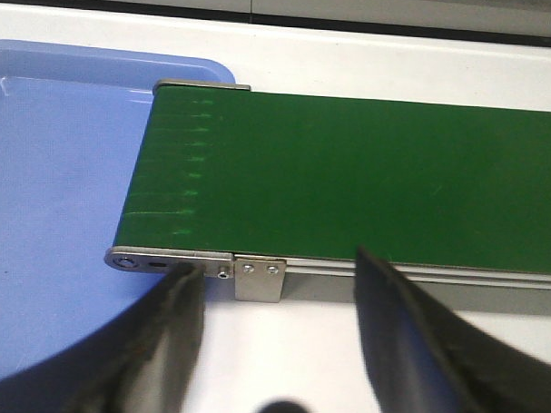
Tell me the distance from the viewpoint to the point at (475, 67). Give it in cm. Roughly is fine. I'd say 50 centimeters.
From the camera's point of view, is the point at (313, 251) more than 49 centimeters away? no
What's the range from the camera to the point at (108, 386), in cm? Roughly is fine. I'd say 7 centimeters.
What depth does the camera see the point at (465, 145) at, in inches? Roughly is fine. 14 inches or so.
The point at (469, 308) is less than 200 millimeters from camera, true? no
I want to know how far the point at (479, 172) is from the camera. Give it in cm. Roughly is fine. That's 34 centimeters.
